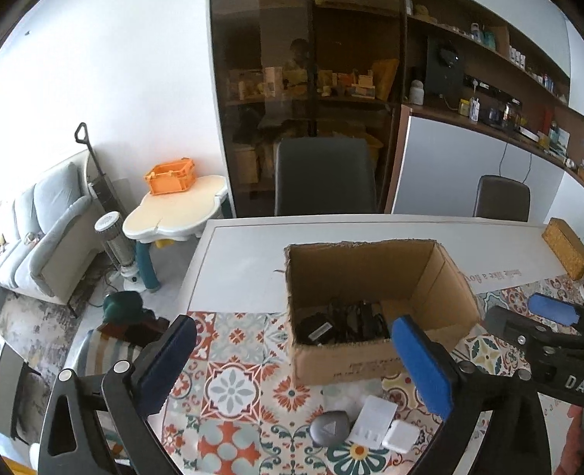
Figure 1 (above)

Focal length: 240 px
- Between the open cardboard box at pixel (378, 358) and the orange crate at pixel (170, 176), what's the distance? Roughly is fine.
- about 140 cm
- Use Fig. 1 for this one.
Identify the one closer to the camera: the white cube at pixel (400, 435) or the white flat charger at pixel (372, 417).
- the white cube
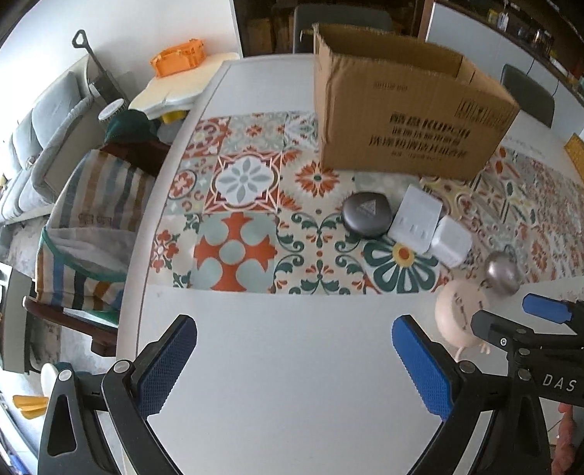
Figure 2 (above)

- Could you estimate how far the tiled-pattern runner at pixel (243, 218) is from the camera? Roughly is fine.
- about 26 cm
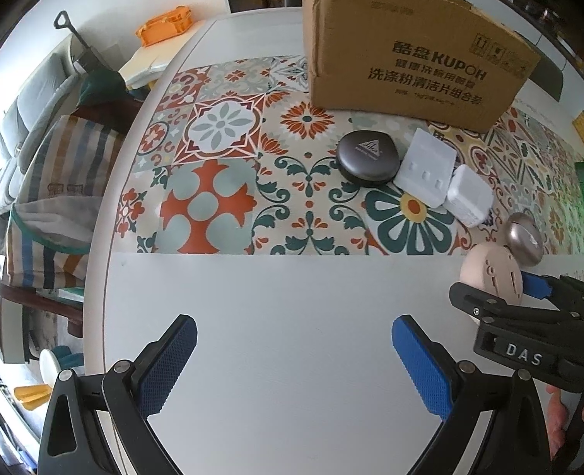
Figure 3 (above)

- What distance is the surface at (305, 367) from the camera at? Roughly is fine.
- about 15 cm
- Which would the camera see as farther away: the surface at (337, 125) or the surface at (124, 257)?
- the surface at (337, 125)
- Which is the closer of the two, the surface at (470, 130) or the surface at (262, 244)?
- the surface at (262, 244)
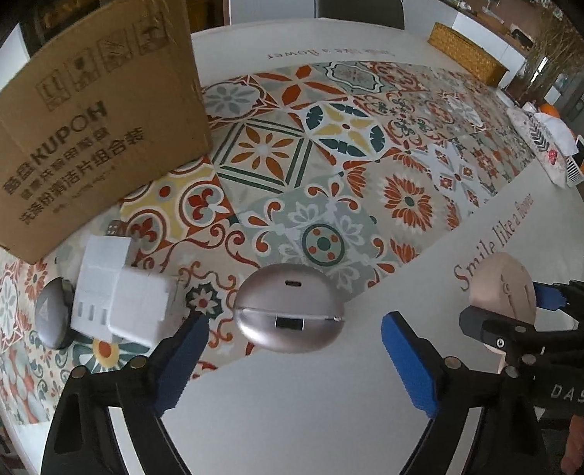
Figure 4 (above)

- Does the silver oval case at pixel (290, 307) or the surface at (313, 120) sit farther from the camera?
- the surface at (313, 120)
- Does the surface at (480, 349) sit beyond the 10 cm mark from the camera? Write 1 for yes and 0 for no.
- 1
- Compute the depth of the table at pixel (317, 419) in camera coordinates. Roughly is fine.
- about 12 cm
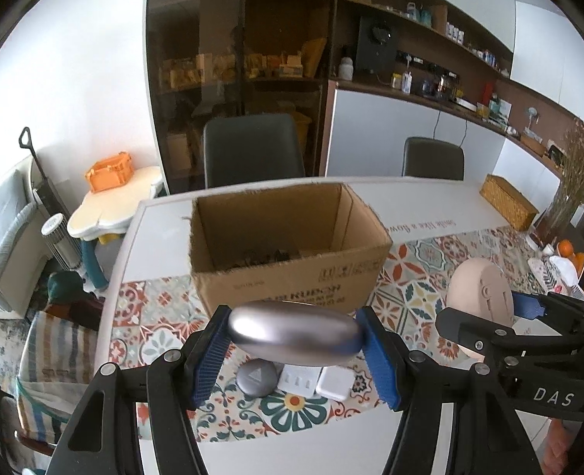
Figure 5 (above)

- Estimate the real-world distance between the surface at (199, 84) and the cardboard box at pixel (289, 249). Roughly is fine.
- about 96 cm
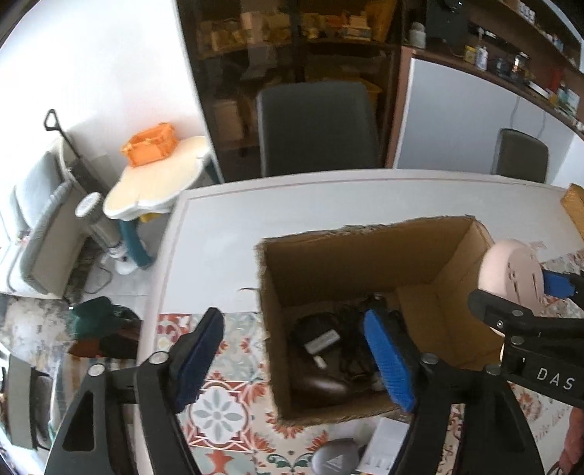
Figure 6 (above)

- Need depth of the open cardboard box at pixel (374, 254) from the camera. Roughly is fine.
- about 23 cm
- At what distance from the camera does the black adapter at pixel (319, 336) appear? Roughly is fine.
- about 25 cm
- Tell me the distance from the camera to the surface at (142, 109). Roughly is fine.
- about 106 cm
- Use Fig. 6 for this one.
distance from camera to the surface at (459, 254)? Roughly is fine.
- about 24 cm
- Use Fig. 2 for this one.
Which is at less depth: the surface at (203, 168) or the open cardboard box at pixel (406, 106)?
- the open cardboard box at pixel (406, 106)
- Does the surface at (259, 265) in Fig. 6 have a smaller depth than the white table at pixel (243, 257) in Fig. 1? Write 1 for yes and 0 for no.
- 1
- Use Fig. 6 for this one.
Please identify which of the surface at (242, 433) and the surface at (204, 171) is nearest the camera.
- the surface at (242, 433)
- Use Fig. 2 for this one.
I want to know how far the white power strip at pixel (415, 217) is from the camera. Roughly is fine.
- about 24 cm
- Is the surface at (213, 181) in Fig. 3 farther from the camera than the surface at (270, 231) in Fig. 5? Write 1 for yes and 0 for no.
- 0
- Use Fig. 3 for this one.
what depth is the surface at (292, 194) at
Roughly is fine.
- about 20 cm
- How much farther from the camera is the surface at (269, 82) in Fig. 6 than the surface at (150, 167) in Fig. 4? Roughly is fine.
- 72 cm
